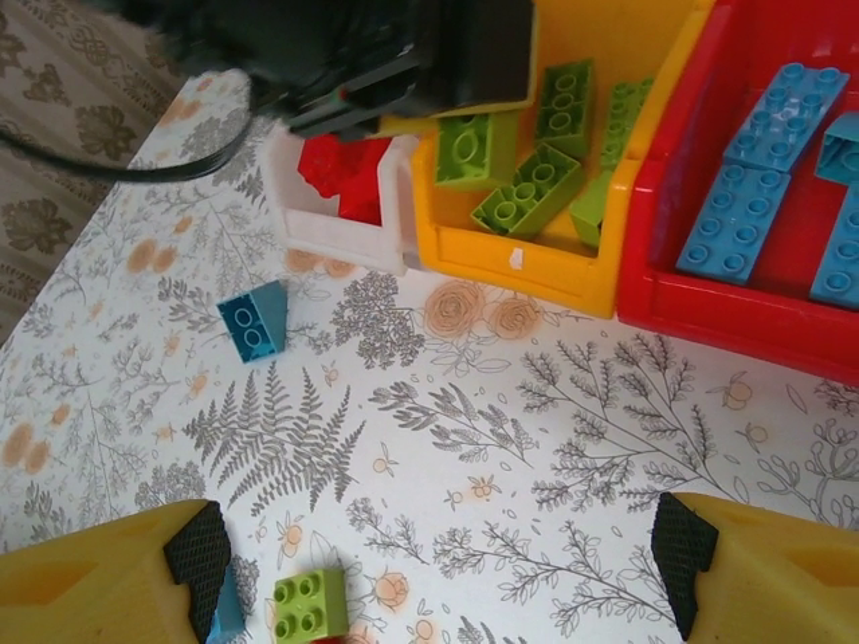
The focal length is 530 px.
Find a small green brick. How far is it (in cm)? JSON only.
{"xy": [312, 613], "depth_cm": 25.8}
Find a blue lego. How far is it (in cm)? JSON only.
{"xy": [722, 247], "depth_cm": 24.8}
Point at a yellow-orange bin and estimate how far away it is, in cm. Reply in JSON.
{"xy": [636, 40], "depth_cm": 30.3}
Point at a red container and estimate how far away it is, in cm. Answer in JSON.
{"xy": [768, 318], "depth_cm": 20.9}
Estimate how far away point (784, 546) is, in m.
0.07
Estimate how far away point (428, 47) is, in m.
0.15
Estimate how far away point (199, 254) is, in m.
0.47
